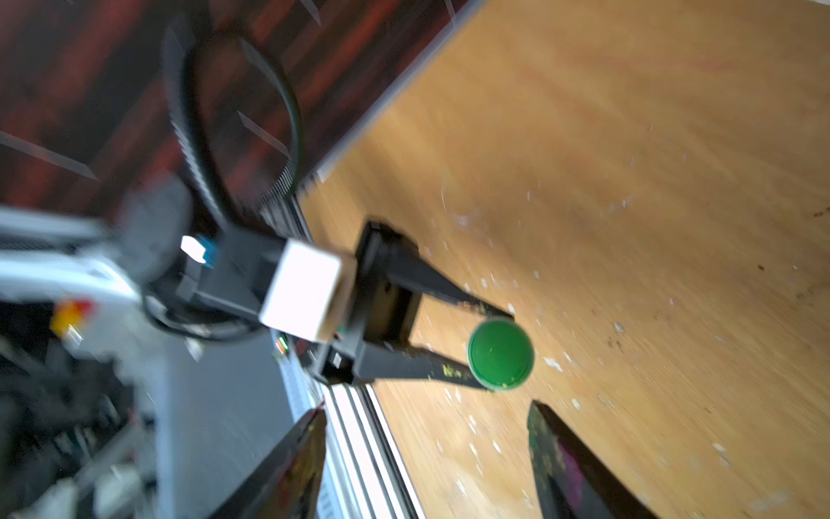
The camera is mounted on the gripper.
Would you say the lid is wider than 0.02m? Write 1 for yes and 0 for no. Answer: 1
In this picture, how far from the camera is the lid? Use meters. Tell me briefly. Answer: Close to 0.141m.
